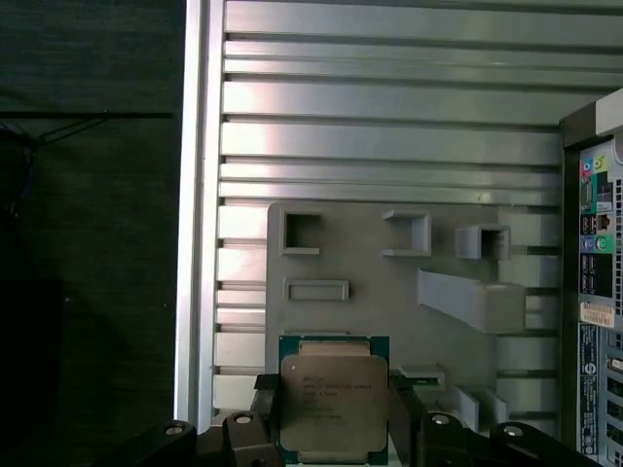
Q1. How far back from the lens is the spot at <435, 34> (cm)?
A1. 37.4 centimeters

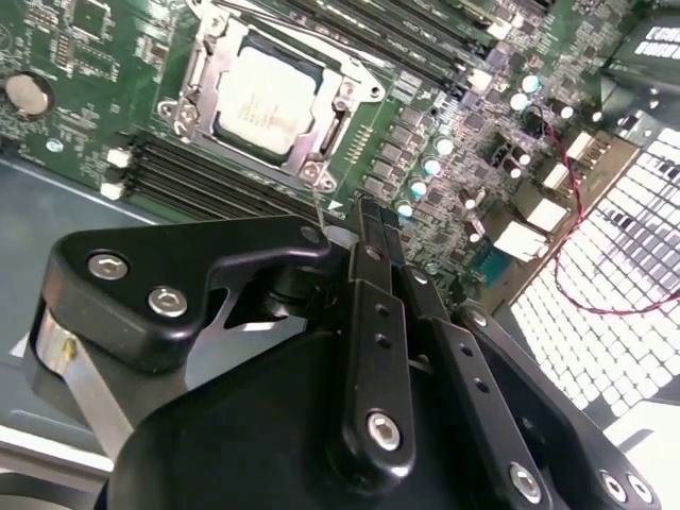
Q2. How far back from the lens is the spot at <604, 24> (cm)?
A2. 19.5 centimeters

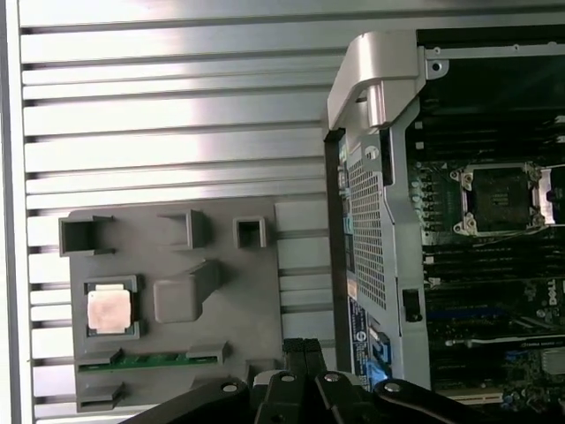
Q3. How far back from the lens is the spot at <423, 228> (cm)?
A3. 36.0 centimeters

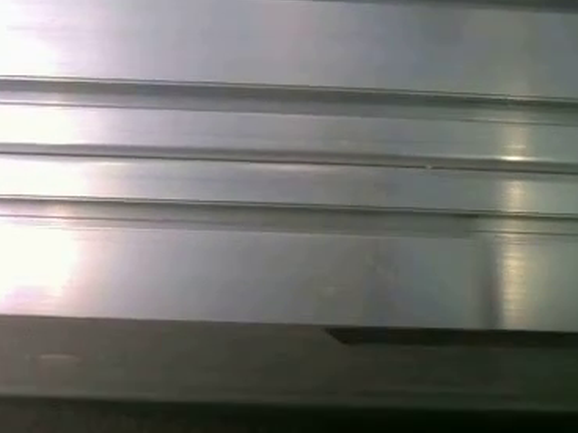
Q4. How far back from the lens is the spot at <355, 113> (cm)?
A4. 21.8 centimeters

